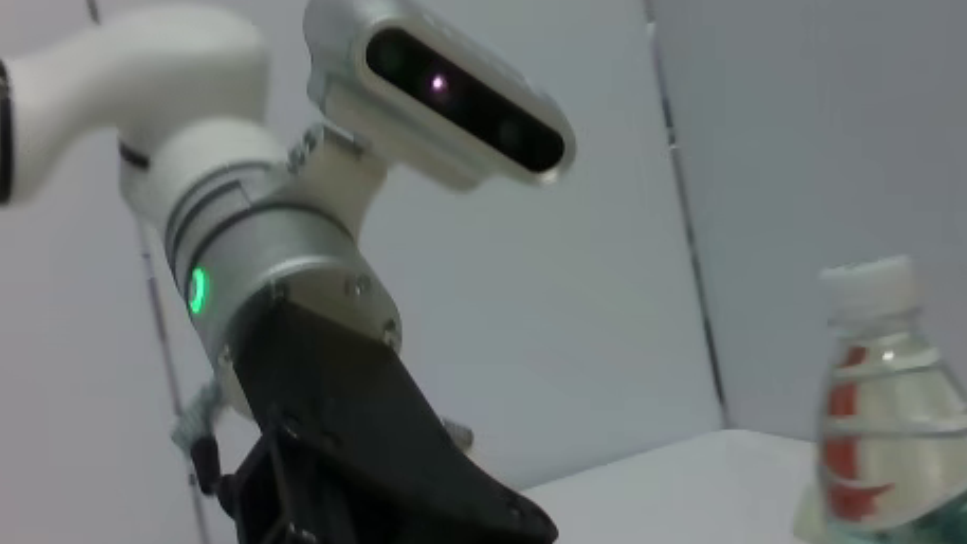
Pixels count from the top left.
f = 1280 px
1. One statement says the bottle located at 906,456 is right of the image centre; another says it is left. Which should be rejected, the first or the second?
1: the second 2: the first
1
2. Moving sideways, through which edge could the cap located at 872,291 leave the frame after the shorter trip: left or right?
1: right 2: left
1
